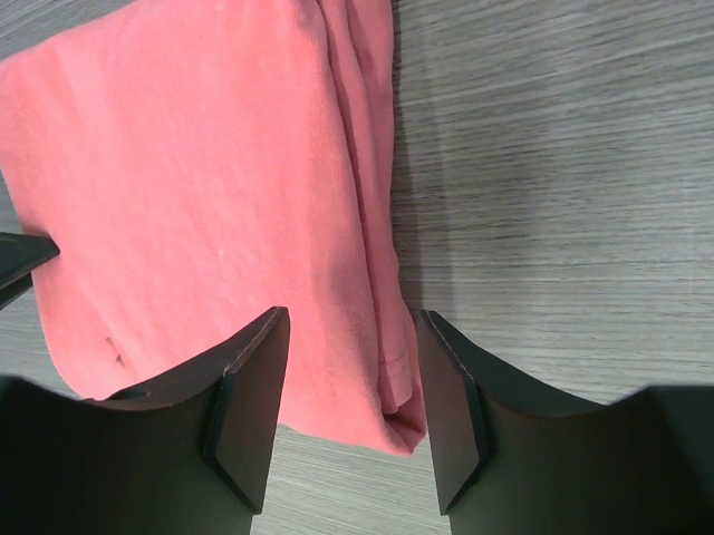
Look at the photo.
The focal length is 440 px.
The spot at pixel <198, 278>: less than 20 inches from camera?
yes
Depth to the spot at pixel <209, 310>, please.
It's 8.1 inches away.
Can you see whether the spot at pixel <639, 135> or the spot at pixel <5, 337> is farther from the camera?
The spot at pixel <5, 337>.
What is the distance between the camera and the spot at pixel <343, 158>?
It's 5.9 inches away.
